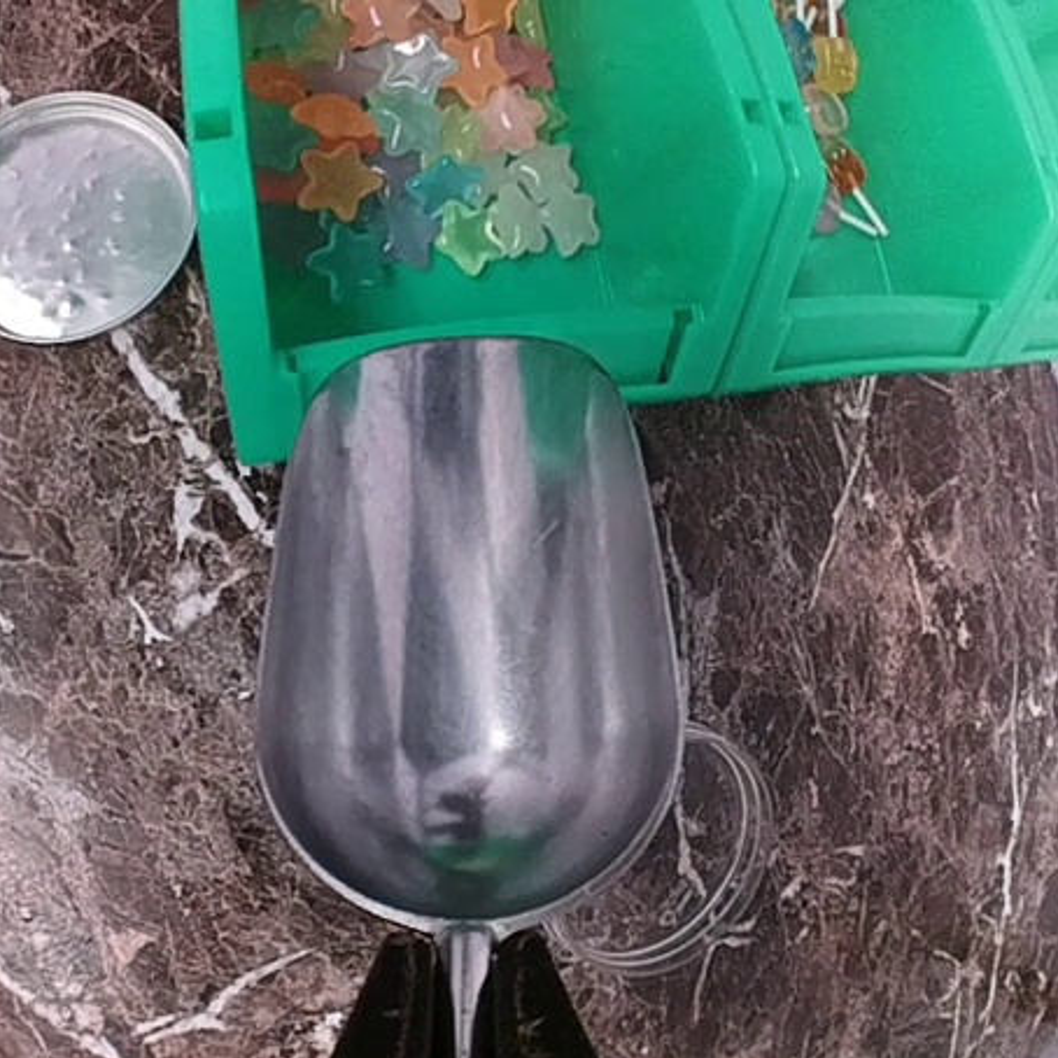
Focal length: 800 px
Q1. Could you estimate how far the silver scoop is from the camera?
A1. 9.4cm

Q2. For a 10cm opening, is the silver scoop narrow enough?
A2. yes

